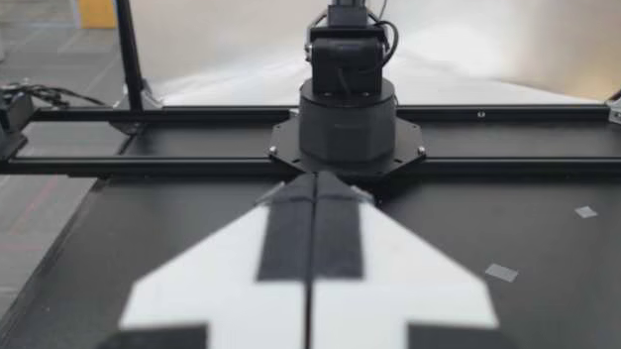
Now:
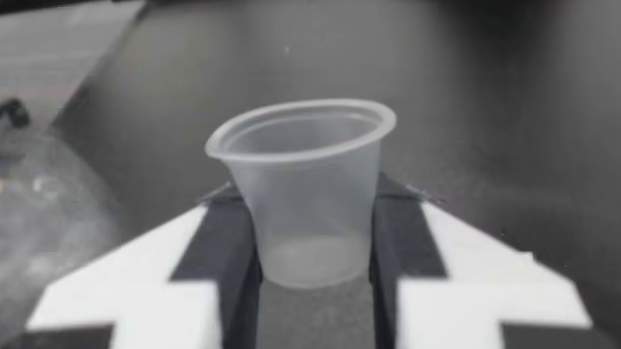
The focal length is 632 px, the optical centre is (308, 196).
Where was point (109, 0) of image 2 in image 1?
[66, 175]
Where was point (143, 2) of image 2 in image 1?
[95, 180]
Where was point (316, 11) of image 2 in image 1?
[230, 205]
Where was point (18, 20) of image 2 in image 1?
out of view
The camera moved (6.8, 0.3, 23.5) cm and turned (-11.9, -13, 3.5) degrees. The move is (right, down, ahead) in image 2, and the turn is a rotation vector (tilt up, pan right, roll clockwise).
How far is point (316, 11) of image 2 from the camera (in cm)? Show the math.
Match in image 1: (230, 205)
Lens distortion: small
Corrected for the turn = (230, 205) rotated by (11.9, 13, -3.5) degrees = (371, 72)
Parallax in y = 72 - 11 = 61 px
Pixels from centre = 72 - 196 = -124 px
Depth = (focal length * move down - pixels from centre * move ahead) / parallax = (632 * 0.3 - (-124) * 23.5) / 61 = (189.6 - (-2914)) / 61 = 3103.6 / 61 = 50.9 cm
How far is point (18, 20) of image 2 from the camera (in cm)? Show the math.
Match in image 1: out of view, so can't triangulate
Depth by eye ≈ 65.3 cm
